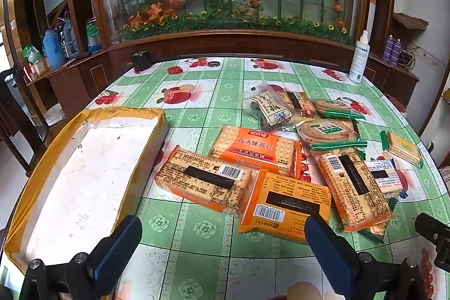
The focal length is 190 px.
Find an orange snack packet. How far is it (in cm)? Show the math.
Pixel: (252, 148)
Opposite edges: (216, 138), (301, 161)
Span in the image = √((301 - 216)² + (161 - 138)²) = 88 px
Real span ≈ 11.5 cm
Depth = focal length × real span / span in the image = 190 × 11.5 / 88 = 24.8 cm
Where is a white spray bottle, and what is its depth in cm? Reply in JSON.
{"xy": [362, 51], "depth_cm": 38.2}
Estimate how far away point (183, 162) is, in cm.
23.0
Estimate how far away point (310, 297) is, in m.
0.14
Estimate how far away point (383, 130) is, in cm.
30.3
